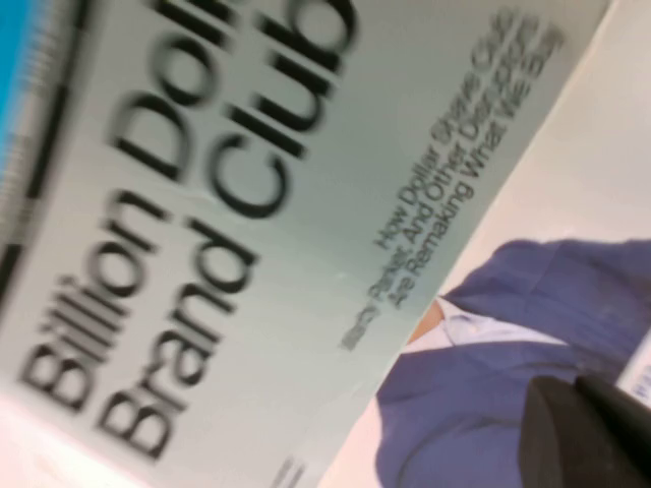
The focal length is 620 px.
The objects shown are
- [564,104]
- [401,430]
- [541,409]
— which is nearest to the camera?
[541,409]

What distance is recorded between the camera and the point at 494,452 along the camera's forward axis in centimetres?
18.3

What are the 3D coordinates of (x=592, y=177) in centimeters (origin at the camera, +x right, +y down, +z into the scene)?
(6.7, -2.0, 15.6)

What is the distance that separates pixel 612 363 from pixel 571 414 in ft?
0.261

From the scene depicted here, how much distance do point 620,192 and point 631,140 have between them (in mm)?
13

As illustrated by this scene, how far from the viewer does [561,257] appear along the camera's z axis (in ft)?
0.539

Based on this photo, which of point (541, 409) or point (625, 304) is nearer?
point (541, 409)

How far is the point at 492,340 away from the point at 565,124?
0.204ft

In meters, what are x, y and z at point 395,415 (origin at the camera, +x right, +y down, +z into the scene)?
(0.022, 0.049, 0.191)

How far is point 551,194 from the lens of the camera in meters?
0.160

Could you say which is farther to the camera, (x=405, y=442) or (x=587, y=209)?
(x=405, y=442)

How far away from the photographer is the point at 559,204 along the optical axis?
16.0 centimetres

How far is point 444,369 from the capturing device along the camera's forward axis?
183 mm

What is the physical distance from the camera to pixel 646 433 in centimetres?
9.2

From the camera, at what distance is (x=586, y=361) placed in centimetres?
17.0

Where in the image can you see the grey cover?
(253, 204)

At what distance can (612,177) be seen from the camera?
15.4cm

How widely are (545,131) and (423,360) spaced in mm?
73
